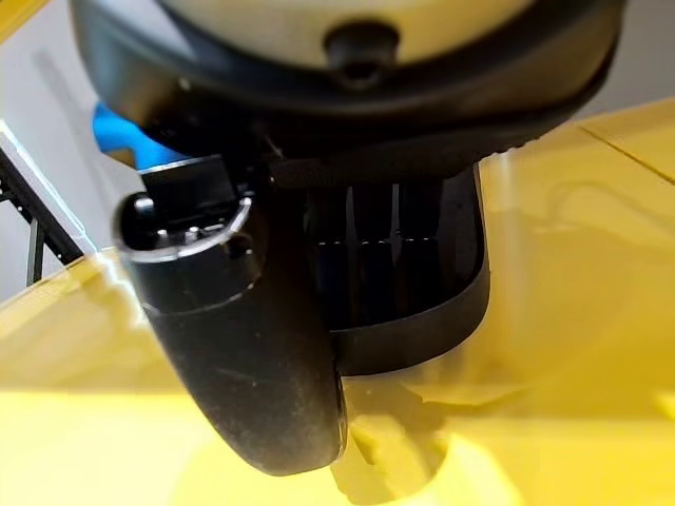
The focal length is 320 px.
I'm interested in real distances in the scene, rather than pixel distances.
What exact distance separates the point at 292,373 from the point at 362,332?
1.65 inches

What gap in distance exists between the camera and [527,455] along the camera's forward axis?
0.12 meters

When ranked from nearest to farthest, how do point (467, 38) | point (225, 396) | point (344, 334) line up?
point (467, 38), point (225, 396), point (344, 334)

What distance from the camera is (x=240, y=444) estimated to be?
0.240 feet

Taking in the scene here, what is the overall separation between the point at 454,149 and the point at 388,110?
1.7cm

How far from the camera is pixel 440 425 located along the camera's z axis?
0.13 m

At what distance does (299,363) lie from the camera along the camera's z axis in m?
0.07

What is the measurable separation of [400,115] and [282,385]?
0.182 feet

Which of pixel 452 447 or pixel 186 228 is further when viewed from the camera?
pixel 452 447

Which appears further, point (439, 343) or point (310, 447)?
point (439, 343)

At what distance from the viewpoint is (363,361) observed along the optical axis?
0.11 metres

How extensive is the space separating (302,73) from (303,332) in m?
0.05

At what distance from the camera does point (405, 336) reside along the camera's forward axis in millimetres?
108

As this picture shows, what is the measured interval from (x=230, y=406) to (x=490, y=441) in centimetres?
10.6

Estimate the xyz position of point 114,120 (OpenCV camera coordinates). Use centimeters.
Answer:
(-4.3, -2.7, 6.1)

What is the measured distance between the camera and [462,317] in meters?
0.11

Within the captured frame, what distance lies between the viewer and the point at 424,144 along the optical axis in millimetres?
58

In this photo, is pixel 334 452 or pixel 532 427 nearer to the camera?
pixel 334 452

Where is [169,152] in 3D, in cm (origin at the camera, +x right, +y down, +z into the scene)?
(-3.0, -2.0, 5.8)

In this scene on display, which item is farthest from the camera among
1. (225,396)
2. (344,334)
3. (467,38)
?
(344,334)

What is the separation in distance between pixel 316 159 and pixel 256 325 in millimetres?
33

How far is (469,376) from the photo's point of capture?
0.14 m

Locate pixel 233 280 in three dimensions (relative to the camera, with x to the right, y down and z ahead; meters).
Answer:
(-0.017, 0.003, 0.053)
